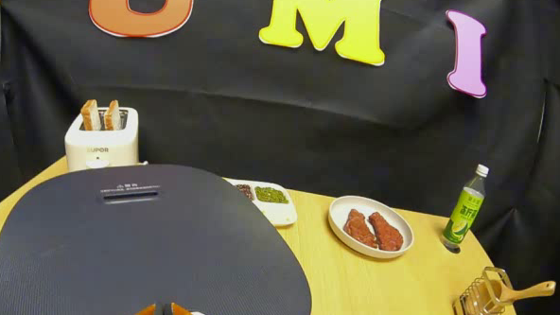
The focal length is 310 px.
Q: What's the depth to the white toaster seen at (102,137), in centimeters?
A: The depth is 41.3 cm.
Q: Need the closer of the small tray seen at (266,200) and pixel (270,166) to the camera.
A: The small tray seen at (266,200).
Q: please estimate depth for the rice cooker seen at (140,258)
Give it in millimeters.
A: Estimated at 158 mm.
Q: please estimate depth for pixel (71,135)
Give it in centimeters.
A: I'd say 39.9 cm.
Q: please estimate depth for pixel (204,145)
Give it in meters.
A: 0.808 m from the camera.
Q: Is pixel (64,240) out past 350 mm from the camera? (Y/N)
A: N.
